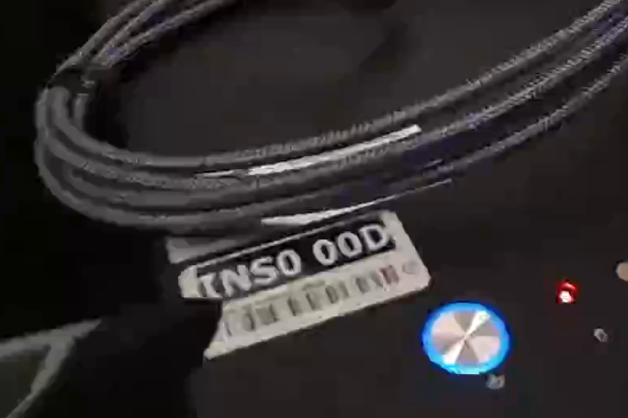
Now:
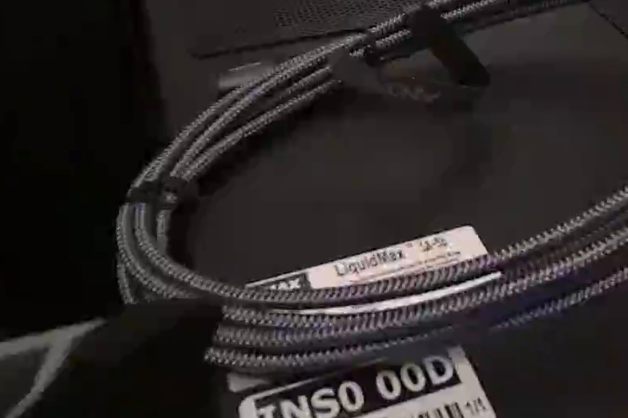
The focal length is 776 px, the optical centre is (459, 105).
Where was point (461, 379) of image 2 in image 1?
[396, 244]
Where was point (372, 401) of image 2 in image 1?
[309, 266]
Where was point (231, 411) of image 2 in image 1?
[171, 283]
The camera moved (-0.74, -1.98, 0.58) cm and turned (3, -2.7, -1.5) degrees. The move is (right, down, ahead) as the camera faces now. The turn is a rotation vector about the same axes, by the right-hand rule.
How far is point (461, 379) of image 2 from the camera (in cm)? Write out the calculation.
Same point in image 1: (396, 244)
Lens distortion: small
Without the rotation = (396, 244) rotated by (-3, 2.7, 1.5) degrees = (428, 285)
Parallax in y = 285 - 379 = -94 px
Pixels from centre = 285 - 105 = 180 px
Depth = (focal length * move down - pixels from centre * move ahead) / parallax = (776 * (-1.98) - 180 * 0.58) / (-94) = (-1536.48 - 104.4) / (-94) = -1640.88 / (-94) = 17.5 cm
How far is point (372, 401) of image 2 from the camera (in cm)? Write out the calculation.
Same point in image 1: (309, 266)
Lens distortion: small
Without the rotation = (309, 266) rotated by (-3, 2.7, 1.5) degrees = (340, 304)
Parallax in y = 304 - 401 = -97 px
Pixels from centre = 304 - 105 = 199 px
Depth = (focal length * move down - pixels from centre * move ahead) / parallax = (776 * (-1.98) - 199 * 0.58) / (-97) = (-1536.48 - 115.42) / (-97) = -1651.9 / (-97) = 17.0 cm
